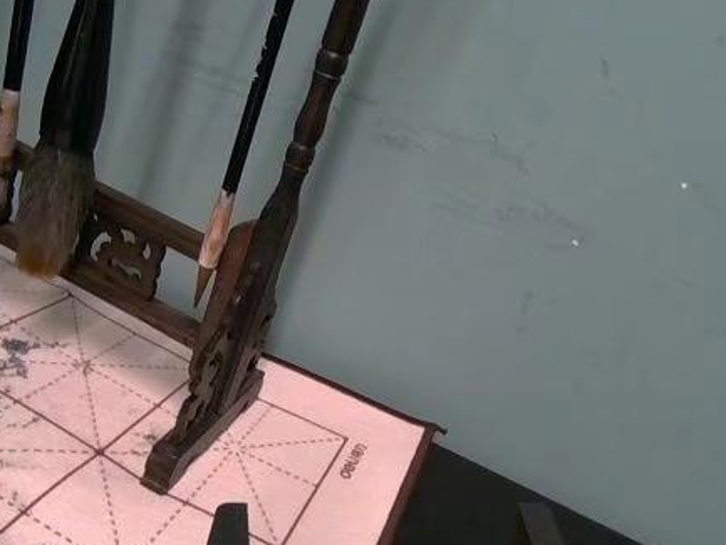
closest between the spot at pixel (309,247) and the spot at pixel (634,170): The spot at pixel (634,170)
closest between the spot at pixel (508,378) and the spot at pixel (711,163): The spot at pixel (711,163)
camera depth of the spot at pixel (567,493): 0.421 m
